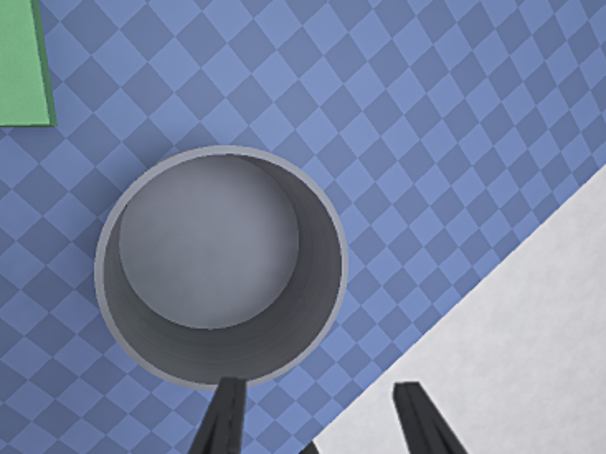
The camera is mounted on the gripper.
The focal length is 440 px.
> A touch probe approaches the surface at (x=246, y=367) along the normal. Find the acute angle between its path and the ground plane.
0°.
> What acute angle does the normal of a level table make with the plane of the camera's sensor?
70°.
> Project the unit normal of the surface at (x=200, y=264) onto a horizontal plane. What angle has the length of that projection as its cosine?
90°.
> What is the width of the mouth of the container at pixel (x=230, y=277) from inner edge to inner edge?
0.11 metres.
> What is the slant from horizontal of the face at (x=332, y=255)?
90°.
